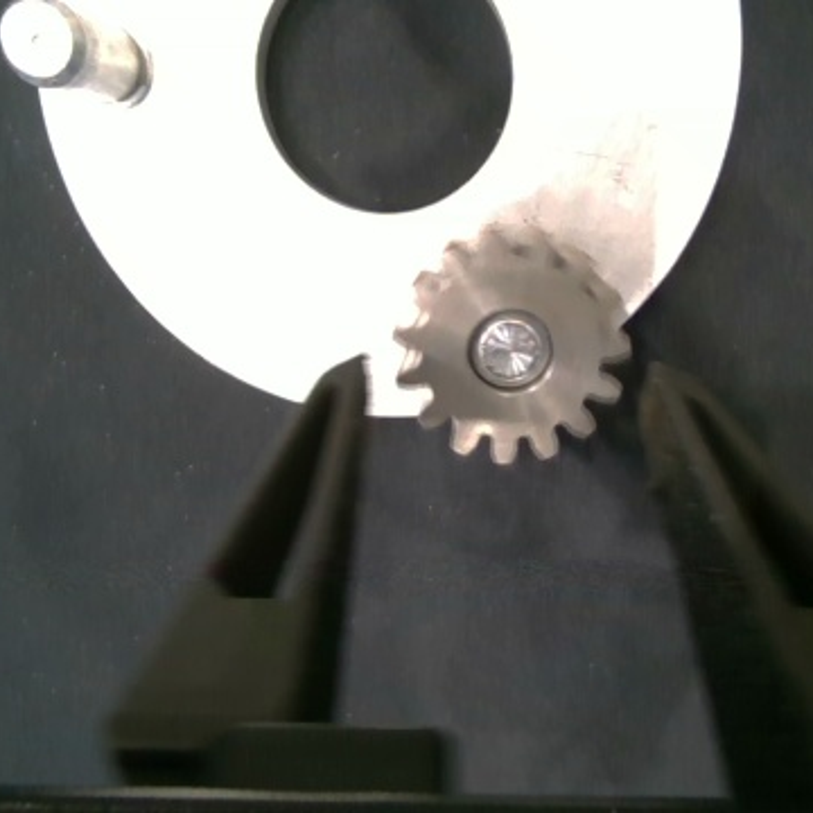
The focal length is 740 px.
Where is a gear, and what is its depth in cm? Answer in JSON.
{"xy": [513, 337], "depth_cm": 11.9}
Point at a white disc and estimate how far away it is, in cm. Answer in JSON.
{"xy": [272, 272], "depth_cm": 15.2}
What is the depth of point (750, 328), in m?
0.162
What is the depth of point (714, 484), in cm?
9.5
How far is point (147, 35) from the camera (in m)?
0.139
